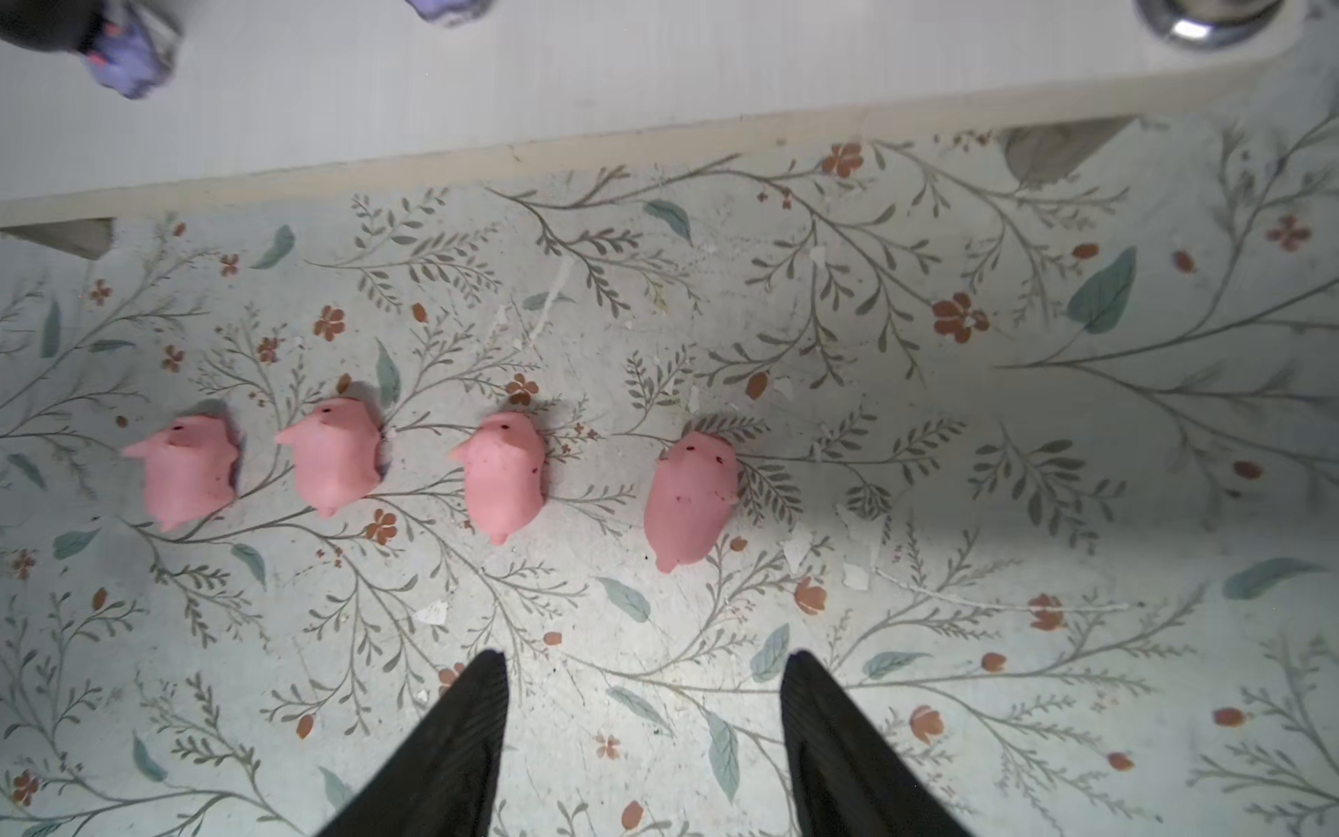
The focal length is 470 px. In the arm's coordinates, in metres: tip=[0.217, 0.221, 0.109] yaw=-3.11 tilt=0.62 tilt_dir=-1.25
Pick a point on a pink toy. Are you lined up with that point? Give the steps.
Pink toy: pixel (694, 483)
Where the gripper would land if it went straight down: (688, 570)
Gap right in the picture: about 0.005 m
Gap up in the picture: about 0.034 m
Picture right, in the arm's axes = (cos(yaw), sin(yaw)) = (cos(-3.11), sin(-3.11)) = (-1.000, -0.032)
Picture up, in the arm's axes = (-sin(yaw), cos(yaw)) = (0.032, -1.000)
Move = gap right * picture right + gap up * picture up = 0.005 * (-1.000, -0.032) + 0.034 * (0.032, -1.000) = (-0.004, -0.034) m
Goal = tip + move = (0.217, 0.221) + (-0.004, -0.034) = (0.213, 0.187) m
Distance to move = sqrt((-0.004)^2 + (-0.034)^2) = 0.034 m
Lined up (within 0.02 m)? 0.034 >= 0.02, so no
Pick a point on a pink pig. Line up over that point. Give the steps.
Pink pig: pixel (337, 437)
Where the gripper would land if it went straight down: (688, 570)
Gap right in the picture: about -0.142 m
Gap up in the picture: about 0.051 m
Picture right, in the arm's axes = (cos(yaw), sin(yaw)) = (cos(-3.11), sin(-3.11)) = (-1.000, -0.032)
Picture up, in the arm's axes = (-sin(yaw), cos(yaw)) = (0.032, -1.000)
Move = gap right * picture right + gap up * picture up = -0.142 * (-1.000, -0.032) + 0.051 * (0.032, -1.000) = (0.144, -0.046) m
Goal = tip + move = (0.217, 0.221) + (0.144, -0.046) = (0.361, 0.175) m
Distance to move = sqrt(0.144^2 + (-0.046)^2) = 0.151 m
Lined up before the move (within 0.02 m)? 0.151 >= 0.02, so no
